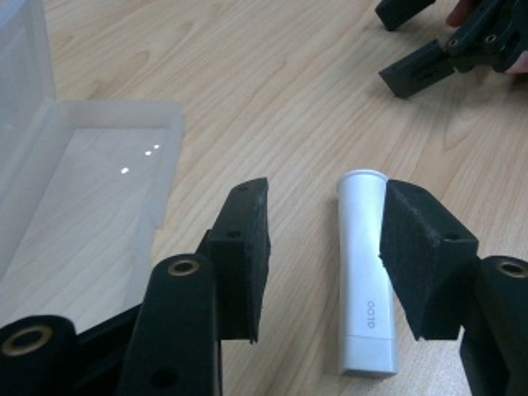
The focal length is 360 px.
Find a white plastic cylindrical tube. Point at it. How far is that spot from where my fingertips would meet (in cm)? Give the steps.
Where the fingertips would meet: pixel (326, 218), depth ≈ 11.2 cm
White plastic cylindrical tube: pixel (365, 276), depth ≈ 14.5 cm
Forward = object depth − fingertip depth = 14.5 − 11.2 = 3.3 cm
Right of the fingertips ≈ 1.9 cm
Down from the fingertips ≈ 2.5 cm
Straight-line distance = √(forward² + right² + down²) = √(3.3² + 1.9² + 2.5²) = 4.6 cm
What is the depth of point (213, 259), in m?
0.075
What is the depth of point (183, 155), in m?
0.206
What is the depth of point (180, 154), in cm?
20.7
